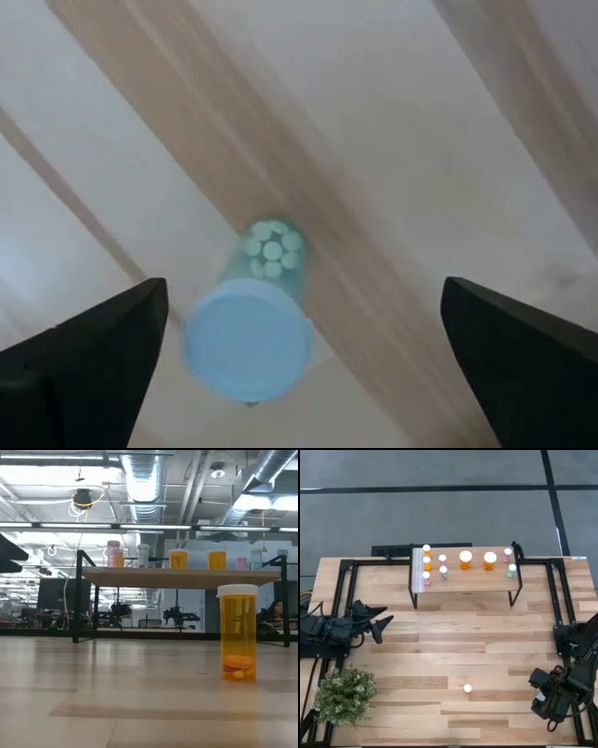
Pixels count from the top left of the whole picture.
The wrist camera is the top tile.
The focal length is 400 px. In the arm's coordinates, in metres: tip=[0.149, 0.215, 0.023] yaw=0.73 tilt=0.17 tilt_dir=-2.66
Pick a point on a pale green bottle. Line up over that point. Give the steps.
Pale green bottle: pixel (253, 325)
Where the gripper would land: (306, 294)
Error right in the picture ~ -0.008 m
Error up in the picture ~ 0.007 m (measured in the arm's xy plane; from this camera angle, the point appears below the landing spot)
Picture right, in the arm's axes = (cos(yaw), sin(yaw)) = (cos(0.73), sin(0.73)) = (0.745, 0.667)
Picture up, in the arm's axes = (-sin(yaw), cos(yaw)) = (-0.667, 0.745)
Move = error right * picture right + error up * picture up = -0.008 * (0.745, 0.667) + 0.007 * (-0.667, 0.745) = (-0.011, 0.000) m
Target = tip + move = (0.149, 0.215) + (-0.011, 0.000) = (0.138, 0.215) m
Length of the move = sqrt((-0.011)**2 + 0.000**2) = 0.011 m
Lined up already (within 0.02 m)? 0.011 < 0.02, so yes
